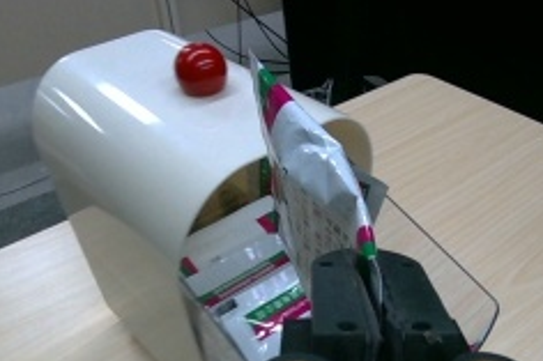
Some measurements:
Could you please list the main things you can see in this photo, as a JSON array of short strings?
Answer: ["cream-coloured container with a rounded top", "red ball-shaped knob", "white packets with green and magenta markings", "black gripper", "clear panel", "light wooden table", "dark cables"]
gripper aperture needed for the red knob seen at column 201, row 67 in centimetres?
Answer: 2.4 cm.
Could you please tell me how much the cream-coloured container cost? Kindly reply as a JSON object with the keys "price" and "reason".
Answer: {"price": null, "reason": "I'm sorry, but the photo does not show what the container cost, so I can't tell."}
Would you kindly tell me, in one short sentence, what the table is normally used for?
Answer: A table is normally used as a flat surface for putting things on or working at.
